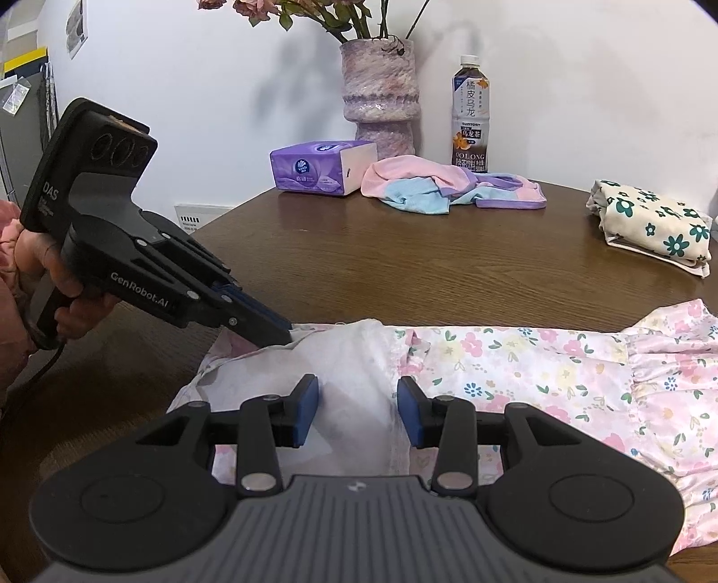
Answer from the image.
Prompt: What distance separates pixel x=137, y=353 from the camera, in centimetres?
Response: 22.8 cm from the camera.

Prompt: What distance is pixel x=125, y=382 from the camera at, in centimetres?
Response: I'd estimate 20.3 cm.

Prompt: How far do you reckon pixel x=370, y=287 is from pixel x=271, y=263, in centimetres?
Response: Roughly 11.1 cm.

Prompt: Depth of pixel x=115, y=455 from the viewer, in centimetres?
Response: Around 5.3 cm.

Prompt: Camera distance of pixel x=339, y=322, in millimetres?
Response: 239 mm from the camera.

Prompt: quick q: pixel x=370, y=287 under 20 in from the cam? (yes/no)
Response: Yes

